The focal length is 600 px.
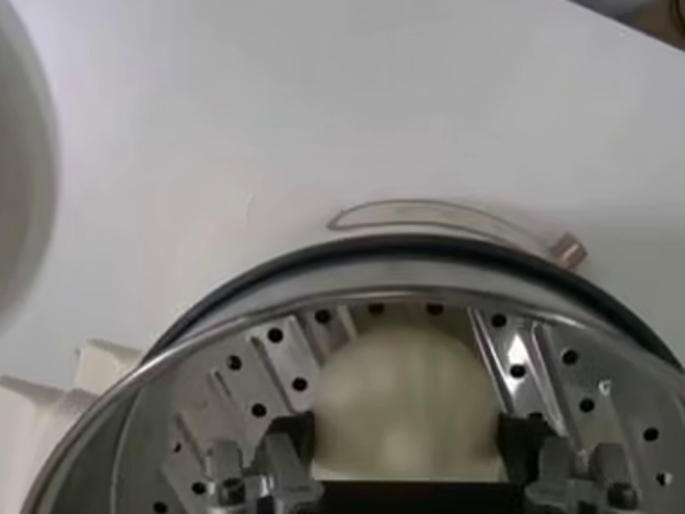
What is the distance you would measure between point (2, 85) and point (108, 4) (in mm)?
87

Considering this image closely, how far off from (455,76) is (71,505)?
304 millimetres

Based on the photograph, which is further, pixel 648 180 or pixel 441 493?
pixel 648 180

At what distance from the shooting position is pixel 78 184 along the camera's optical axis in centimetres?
40.3

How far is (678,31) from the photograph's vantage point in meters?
0.988

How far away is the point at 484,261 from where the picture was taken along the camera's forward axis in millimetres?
194

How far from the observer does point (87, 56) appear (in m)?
0.382

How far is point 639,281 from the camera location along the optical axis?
38.4 centimetres

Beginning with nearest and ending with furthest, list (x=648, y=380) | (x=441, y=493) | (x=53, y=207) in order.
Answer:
(x=441, y=493), (x=648, y=380), (x=53, y=207)

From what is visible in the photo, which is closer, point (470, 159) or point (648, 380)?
point (648, 380)

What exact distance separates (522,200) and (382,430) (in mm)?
213

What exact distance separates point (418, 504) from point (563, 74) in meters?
0.296

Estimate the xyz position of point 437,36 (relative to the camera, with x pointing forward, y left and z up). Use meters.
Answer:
(0.362, -0.058, 0.132)

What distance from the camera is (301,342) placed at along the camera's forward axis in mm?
259

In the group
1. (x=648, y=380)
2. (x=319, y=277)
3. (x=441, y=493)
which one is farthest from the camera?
(x=648, y=380)

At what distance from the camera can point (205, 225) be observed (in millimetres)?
402

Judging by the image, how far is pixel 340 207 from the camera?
391mm

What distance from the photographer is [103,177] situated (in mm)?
400

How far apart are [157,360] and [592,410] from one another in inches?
7.17

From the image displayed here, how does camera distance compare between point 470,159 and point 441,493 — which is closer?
point 441,493

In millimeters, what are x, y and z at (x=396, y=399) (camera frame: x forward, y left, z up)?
(224, -21, -55)

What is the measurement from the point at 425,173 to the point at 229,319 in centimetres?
20.7

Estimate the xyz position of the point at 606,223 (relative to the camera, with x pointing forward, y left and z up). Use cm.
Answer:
(37.8, -17.2, 2.1)
